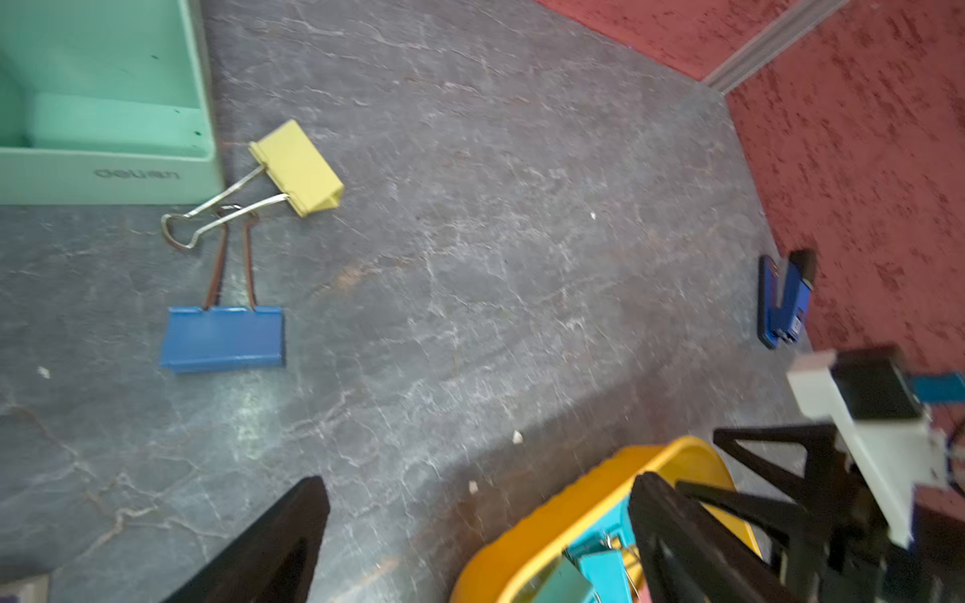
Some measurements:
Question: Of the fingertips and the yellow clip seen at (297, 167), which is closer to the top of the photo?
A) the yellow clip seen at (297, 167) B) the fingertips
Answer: A) the yellow clip seen at (297, 167)

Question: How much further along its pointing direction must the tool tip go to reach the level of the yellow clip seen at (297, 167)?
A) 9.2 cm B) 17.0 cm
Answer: B) 17.0 cm

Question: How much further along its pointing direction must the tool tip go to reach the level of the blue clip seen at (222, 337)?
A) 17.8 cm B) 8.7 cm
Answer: B) 8.7 cm

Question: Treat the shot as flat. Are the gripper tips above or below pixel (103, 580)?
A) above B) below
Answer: A) above

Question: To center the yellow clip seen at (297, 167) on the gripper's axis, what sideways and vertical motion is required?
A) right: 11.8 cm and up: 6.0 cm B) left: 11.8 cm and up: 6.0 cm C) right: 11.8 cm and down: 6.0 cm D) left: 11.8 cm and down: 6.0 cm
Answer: B) left: 11.8 cm and up: 6.0 cm

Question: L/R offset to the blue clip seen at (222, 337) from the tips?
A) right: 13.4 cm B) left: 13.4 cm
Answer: B) left: 13.4 cm

